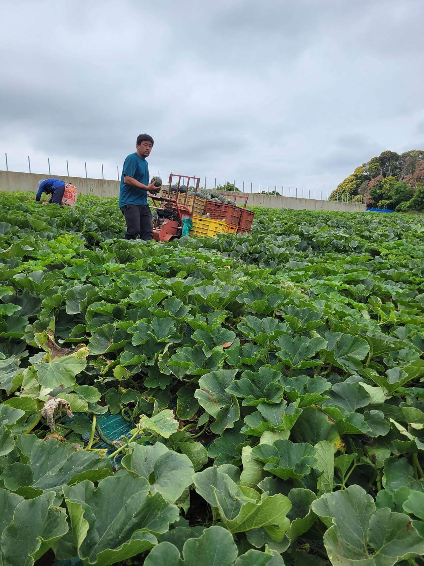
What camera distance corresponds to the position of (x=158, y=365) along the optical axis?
186cm

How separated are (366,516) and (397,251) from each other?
5.44 metres

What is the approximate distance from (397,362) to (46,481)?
1.88 metres

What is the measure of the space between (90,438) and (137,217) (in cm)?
468

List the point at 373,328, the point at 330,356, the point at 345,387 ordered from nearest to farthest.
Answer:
the point at 345,387 < the point at 330,356 < the point at 373,328

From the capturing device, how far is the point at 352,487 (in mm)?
1066

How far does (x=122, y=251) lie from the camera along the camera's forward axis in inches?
148

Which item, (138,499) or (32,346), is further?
(32,346)

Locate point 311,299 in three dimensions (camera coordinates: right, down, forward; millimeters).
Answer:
(842, 137, 2998)

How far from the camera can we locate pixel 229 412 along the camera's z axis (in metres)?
1.55

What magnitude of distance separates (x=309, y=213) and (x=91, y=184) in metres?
10.1

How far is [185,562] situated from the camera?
30.3 inches

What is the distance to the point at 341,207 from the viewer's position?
3825 centimetres

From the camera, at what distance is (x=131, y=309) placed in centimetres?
240

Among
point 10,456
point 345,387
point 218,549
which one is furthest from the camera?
point 345,387

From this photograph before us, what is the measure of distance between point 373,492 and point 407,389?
0.59 metres

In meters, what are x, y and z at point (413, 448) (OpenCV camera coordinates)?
(0.80, 0.65, 1.40)

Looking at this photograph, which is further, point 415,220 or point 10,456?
point 415,220

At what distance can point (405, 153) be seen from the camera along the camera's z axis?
2744 inches

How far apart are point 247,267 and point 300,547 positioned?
3.33 metres

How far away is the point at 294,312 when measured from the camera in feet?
7.61

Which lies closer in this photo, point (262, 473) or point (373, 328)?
point (262, 473)

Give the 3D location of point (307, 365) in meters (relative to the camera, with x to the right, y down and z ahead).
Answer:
(0.47, 0.41, 1.77)
